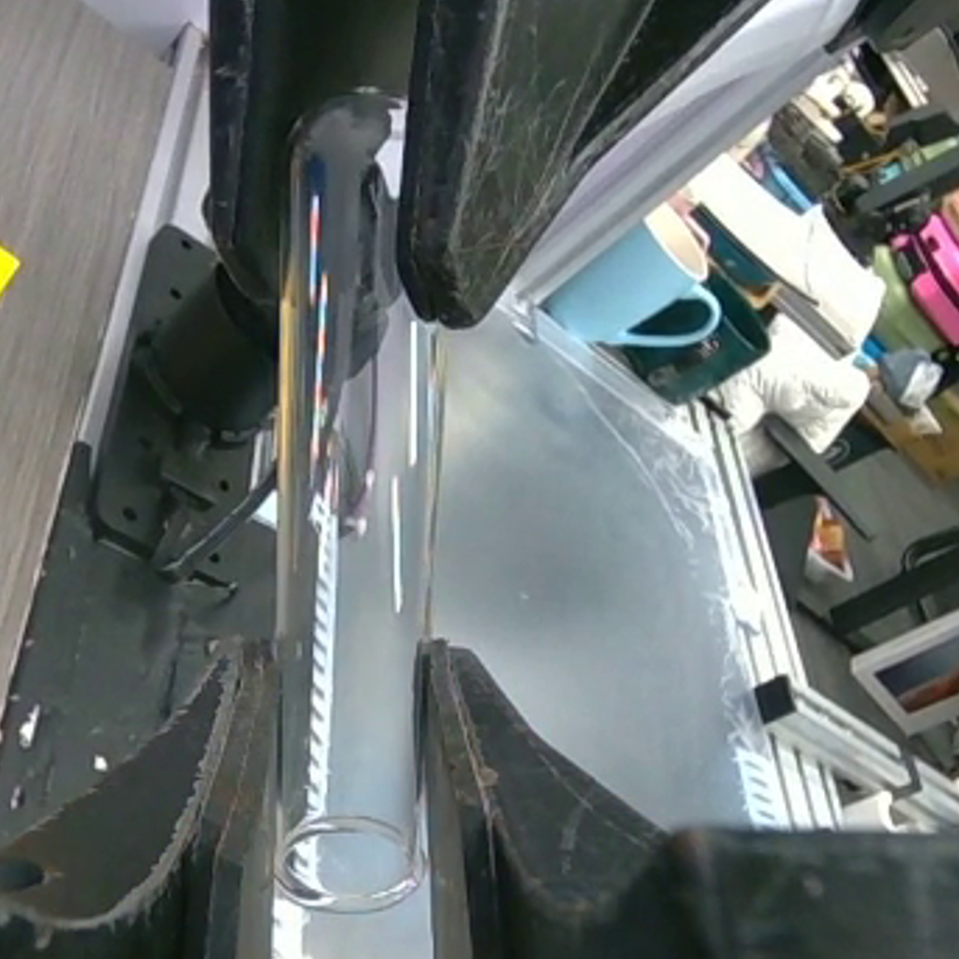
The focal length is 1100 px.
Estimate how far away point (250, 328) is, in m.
0.451
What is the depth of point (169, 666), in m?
0.426
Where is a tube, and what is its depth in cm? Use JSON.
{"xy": [356, 353], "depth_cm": 13.9}
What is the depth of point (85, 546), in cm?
42.7
